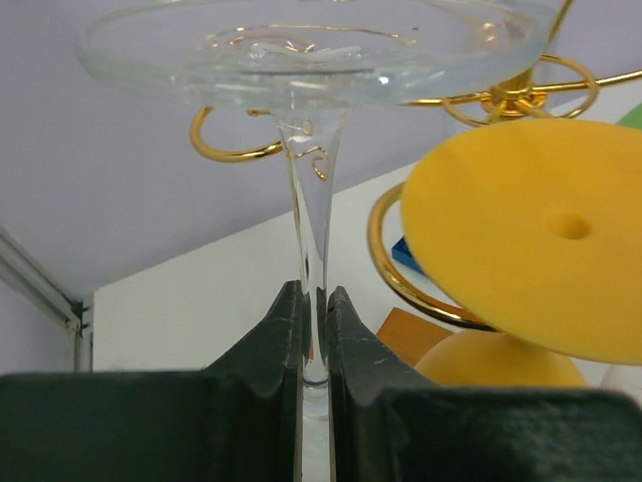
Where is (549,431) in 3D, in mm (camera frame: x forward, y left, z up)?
(31, -16, -14)

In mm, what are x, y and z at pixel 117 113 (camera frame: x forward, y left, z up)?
(474, 225, 141)

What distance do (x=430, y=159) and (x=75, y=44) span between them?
1.441 feet

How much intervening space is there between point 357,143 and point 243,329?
30.2 cm

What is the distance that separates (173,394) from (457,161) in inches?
3.79

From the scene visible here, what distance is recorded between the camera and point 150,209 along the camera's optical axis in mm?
563

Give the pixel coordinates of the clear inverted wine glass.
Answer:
[310, 201]

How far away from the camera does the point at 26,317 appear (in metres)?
0.53

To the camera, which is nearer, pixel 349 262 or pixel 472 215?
pixel 472 215

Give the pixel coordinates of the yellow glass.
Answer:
(576, 242)

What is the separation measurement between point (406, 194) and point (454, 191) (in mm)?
11

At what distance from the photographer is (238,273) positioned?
1.860ft

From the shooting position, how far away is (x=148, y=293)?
57.2cm

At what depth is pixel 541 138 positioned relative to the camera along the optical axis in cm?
11.3

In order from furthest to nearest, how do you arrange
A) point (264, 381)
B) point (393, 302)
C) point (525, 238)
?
point (393, 302)
point (525, 238)
point (264, 381)

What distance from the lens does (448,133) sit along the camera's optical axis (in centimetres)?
66.3

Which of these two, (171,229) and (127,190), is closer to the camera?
(127,190)

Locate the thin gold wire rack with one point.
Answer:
(509, 98)

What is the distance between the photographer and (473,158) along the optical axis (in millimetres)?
111

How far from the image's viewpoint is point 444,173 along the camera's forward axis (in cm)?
10.9
